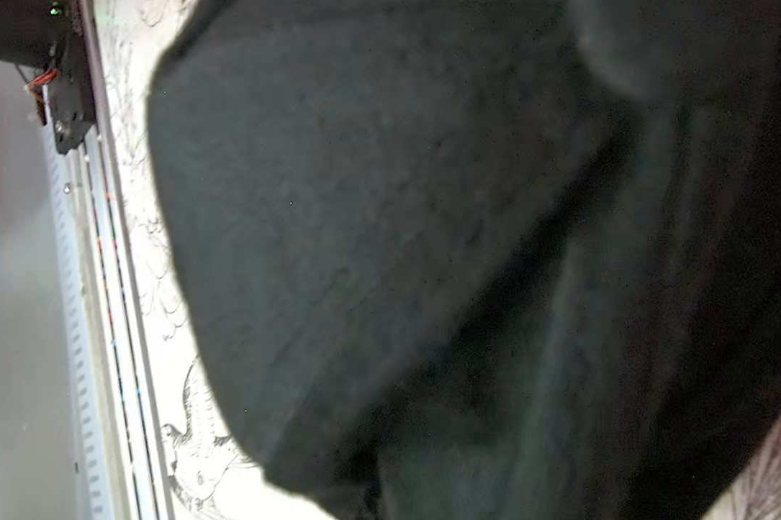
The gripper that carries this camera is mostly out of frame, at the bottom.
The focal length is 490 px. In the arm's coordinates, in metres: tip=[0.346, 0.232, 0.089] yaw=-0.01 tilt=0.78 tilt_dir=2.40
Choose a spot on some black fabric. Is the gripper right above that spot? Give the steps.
Black fabric: at (368, 167)
Spot straight below the gripper: (563, 406)
Gap right in the picture ≈ 0.020 m (measured parallel to the ground, though from here the point appears left of the landing spot)
Gap up in the picture ≈ 0.056 m
Picture right, in the arm's axes = (cos(yaw), sin(yaw)) = (cos(-0.01), sin(-0.01)) = (1.000, -0.010)
Picture up, in the arm's axes = (-sin(yaw), cos(yaw)) = (0.010, 1.000)
Move = gap right × picture right + gap up × picture up = 0.020 × (1.000, -0.010) + 0.056 × (0.010, 1.000) = (0.021, 0.056) m
Target = tip + move = (0.346, 0.232) + (0.021, 0.056) = (0.367, 0.288) m
Length of the move = √(0.021² + 0.056²) = 0.060 m
Lined up (within 0.02 m)? 0.060 ≥ 0.02, so no
